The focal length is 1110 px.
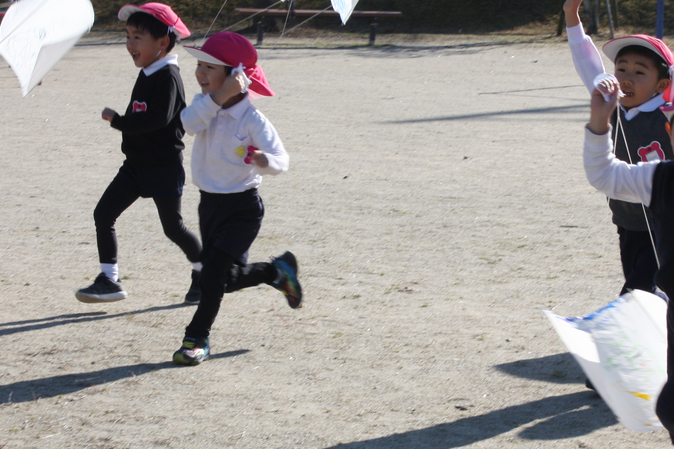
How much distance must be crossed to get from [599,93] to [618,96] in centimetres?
11

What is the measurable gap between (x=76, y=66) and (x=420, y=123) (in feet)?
24.0

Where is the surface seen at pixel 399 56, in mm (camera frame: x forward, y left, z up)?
(19451, -1090, 2927)

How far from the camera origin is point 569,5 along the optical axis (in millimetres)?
4814

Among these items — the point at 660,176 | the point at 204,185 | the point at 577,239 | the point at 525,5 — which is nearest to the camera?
the point at 660,176

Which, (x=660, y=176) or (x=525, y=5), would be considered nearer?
(x=660, y=176)

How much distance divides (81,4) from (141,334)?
76.0 inches

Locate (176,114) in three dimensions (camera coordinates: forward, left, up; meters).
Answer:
(5.96, 0.85, 0.58)

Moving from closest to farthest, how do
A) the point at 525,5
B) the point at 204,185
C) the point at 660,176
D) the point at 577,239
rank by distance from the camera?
the point at 660,176, the point at 204,185, the point at 577,239, the point at 525,5

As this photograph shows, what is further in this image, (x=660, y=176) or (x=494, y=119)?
(x=494, y=119)

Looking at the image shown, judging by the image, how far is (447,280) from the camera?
6.50 m

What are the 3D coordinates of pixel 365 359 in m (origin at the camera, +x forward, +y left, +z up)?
(5.29, -0.14, -0.64)

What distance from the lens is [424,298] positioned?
6.17 metres

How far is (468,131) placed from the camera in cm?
1164

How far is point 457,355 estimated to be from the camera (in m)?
5.34

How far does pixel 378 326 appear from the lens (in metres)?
5.73

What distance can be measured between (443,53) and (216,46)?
1497 cm

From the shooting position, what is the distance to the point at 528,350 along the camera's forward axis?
541 centimetres

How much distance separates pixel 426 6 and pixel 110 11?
6785 mm

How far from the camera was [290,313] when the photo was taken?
19.8 feet

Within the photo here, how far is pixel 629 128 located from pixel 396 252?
2.64 metres

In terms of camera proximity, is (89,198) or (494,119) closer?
(89,198)

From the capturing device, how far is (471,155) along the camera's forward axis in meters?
10.3
